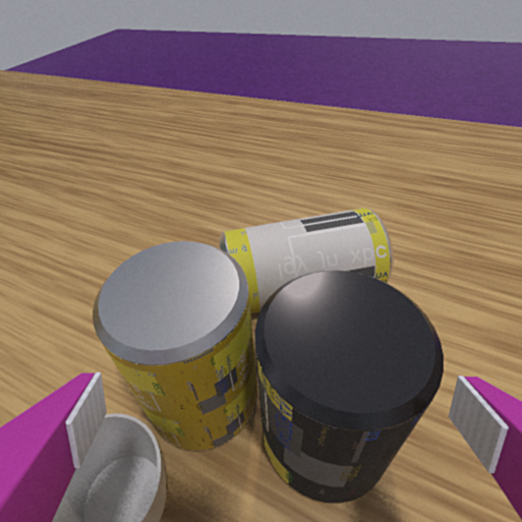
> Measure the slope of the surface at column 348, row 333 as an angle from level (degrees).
0
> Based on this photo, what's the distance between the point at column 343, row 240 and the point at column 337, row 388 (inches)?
5.6
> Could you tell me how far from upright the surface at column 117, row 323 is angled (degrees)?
90
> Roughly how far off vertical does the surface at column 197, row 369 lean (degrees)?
0
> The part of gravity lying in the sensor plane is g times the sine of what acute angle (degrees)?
45
